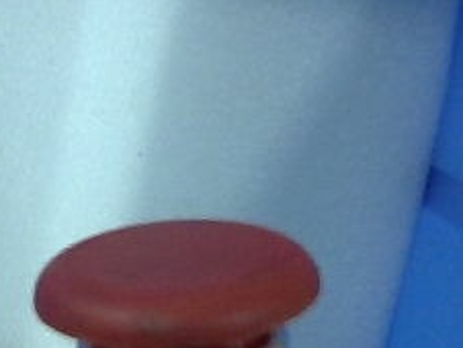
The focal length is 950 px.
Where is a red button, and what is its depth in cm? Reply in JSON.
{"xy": [171, 297], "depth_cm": 13.0}
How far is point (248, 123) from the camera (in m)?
0.26
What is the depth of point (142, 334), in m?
0.13
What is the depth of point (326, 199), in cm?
26.5
